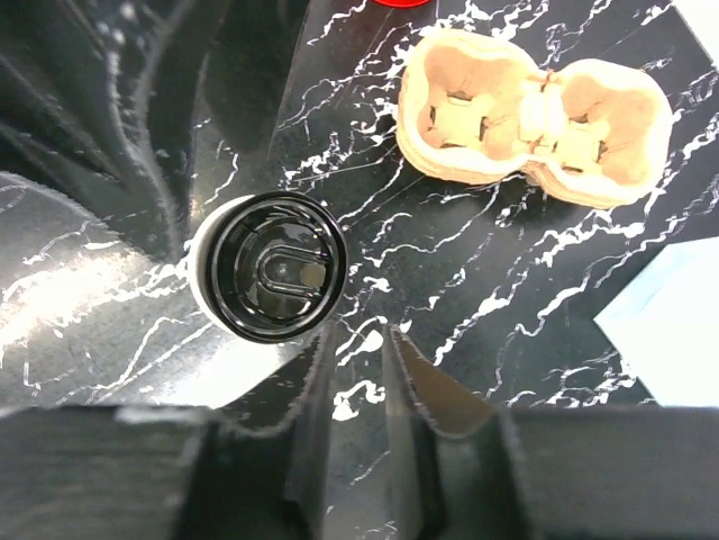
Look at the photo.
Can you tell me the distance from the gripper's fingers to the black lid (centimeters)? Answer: 13.2 cm
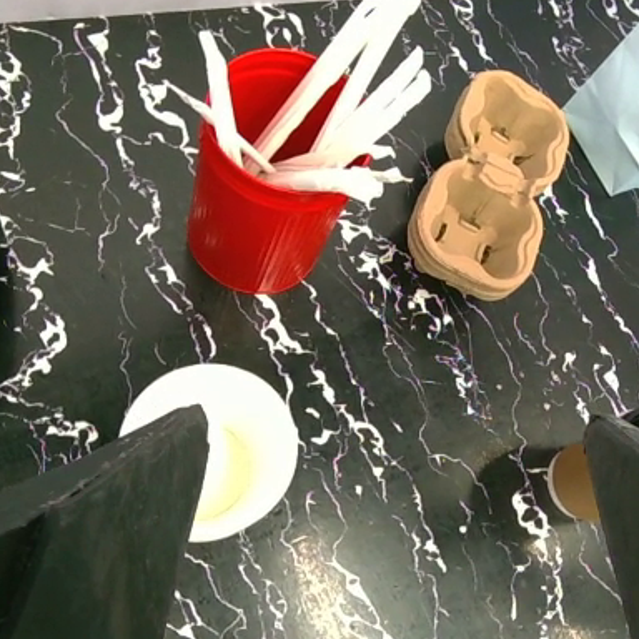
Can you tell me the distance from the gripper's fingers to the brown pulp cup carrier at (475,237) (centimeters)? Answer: 44.5 cm
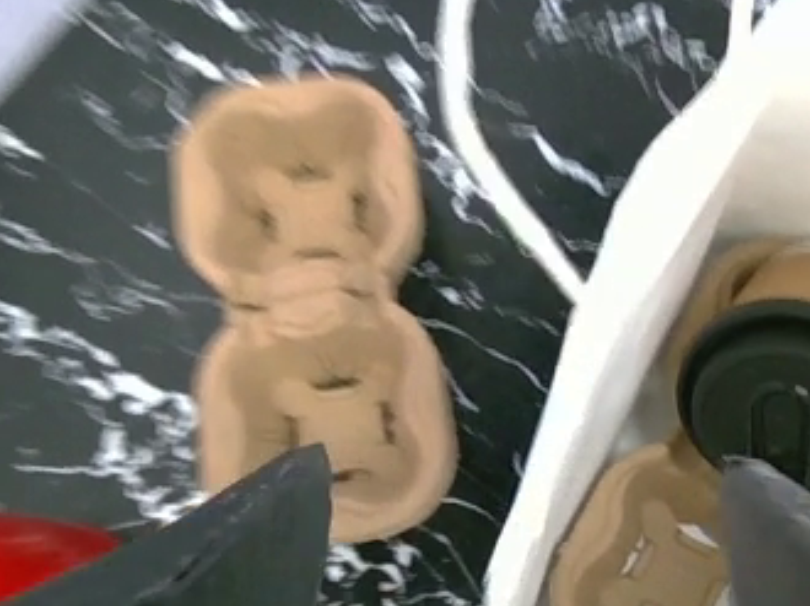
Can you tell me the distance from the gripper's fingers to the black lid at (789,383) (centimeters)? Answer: 23.3 cm
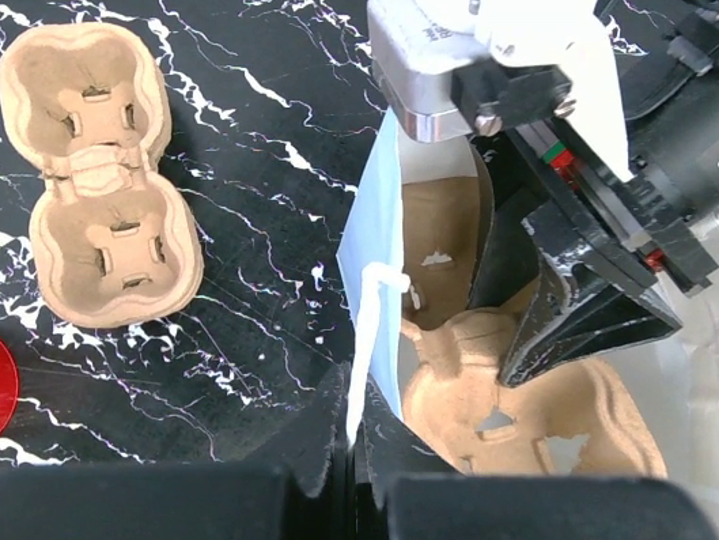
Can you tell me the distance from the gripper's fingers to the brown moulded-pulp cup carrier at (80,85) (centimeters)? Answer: 38.3 cm
